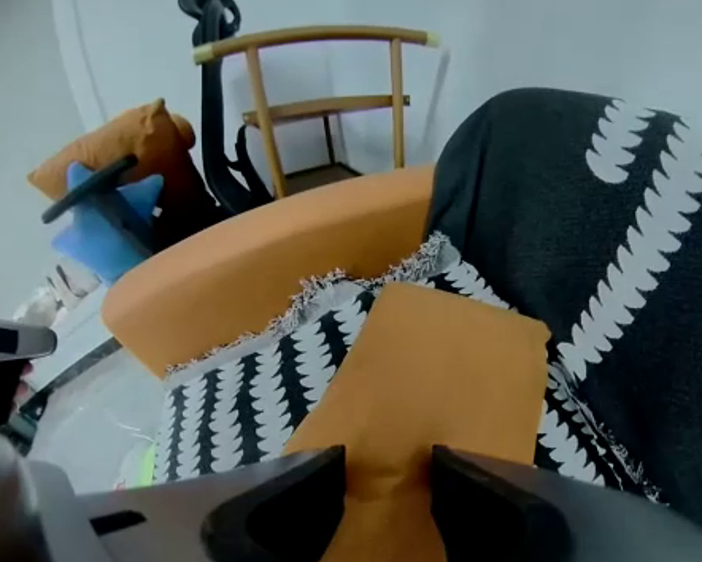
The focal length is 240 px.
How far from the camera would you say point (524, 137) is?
21.4 centimetres

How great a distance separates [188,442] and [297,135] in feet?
3.49

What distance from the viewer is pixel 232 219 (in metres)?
0.33

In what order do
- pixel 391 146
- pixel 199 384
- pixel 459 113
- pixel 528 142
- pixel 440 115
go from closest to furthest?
pixel 528 142
pixel 199 384
pixel 459 113
pixel 440 115
pixel 391 146

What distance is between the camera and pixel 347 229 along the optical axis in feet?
1.01

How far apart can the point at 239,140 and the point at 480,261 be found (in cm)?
76.8

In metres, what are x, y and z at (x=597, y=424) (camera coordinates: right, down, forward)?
(0.246, 0.133, 0.136)

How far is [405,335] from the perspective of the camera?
0.16 m

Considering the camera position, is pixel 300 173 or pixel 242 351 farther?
pixel 300 173

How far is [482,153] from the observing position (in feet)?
0.89

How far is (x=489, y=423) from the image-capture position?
0.334 feet

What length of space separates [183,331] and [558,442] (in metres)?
0.47

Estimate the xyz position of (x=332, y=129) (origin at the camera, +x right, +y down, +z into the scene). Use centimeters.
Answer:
(-8.7, -62.4, 95.6)

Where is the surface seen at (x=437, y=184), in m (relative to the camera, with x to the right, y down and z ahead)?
(0.112, -0.133, 0.310)

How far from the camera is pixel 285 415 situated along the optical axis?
233 millimetres

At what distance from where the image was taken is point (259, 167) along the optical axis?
3.117ft

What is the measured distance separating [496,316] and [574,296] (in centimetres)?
9.7

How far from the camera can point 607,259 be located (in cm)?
14.1

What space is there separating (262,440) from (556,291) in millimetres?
344

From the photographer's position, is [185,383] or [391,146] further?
[391,146]

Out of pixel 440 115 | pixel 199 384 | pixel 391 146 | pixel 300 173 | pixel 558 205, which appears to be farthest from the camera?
pixel 300 173

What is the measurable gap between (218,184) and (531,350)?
67.9 cm
